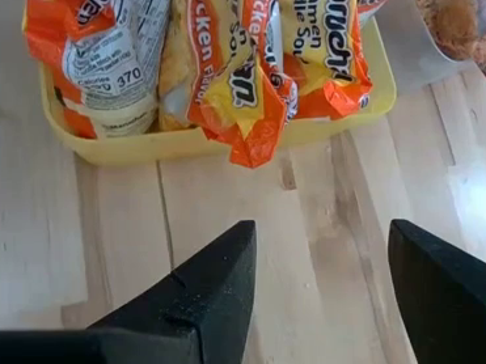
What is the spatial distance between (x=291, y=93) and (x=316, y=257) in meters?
0.133

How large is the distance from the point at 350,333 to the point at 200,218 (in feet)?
0.392

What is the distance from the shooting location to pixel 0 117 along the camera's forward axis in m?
0.244

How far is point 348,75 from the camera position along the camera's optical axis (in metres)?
0.214

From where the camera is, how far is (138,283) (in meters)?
0.241

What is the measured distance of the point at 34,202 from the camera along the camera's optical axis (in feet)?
0.780

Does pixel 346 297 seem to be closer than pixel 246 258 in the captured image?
No

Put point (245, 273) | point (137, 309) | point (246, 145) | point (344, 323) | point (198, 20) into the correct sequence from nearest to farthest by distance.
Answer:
1. point (137, 309)
2. point (245, 273)
3. point (246, 145)
4. point (198, 20)
5. point (344, 323)

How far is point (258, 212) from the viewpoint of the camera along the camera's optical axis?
27.0 centimetres

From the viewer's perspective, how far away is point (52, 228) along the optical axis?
0.237 metres

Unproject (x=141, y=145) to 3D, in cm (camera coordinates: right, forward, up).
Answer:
(-4.7, 20.8, 1.8)

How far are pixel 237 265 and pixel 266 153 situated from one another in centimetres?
9.2

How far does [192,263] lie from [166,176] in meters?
0.182

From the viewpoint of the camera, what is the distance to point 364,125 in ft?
1.018

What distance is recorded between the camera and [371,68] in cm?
25.4

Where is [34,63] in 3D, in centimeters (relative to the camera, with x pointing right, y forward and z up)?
(-11.8, 25.6, 6.8)

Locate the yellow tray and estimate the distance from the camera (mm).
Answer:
[166, 145], 219 mm

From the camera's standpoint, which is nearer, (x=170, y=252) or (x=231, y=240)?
(x=231, y=240)
